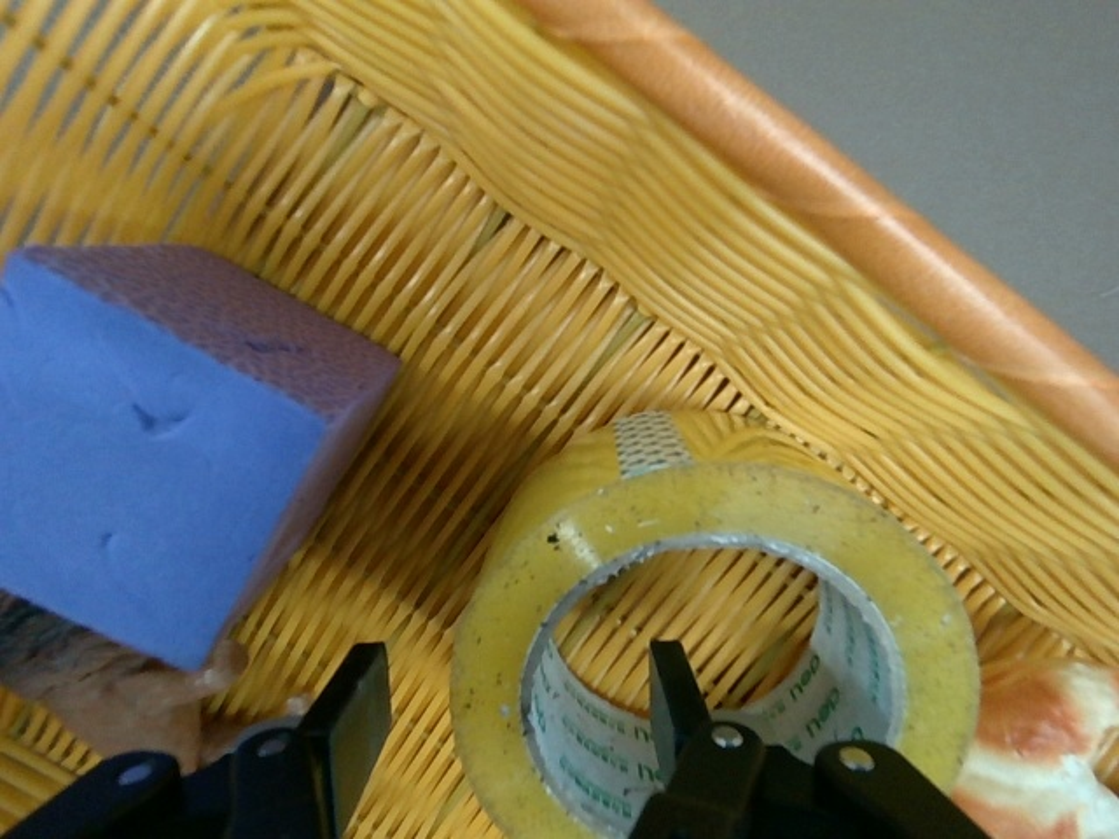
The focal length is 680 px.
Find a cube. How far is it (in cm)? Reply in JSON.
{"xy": [159, 437], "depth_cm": 11.9}
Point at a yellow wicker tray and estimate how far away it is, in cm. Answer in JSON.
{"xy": [822, 201], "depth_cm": 10.3}
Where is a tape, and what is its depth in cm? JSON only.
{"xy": [726, 502], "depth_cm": 12.7}
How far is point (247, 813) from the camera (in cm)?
8.9
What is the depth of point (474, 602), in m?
0.135
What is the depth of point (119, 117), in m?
0.143
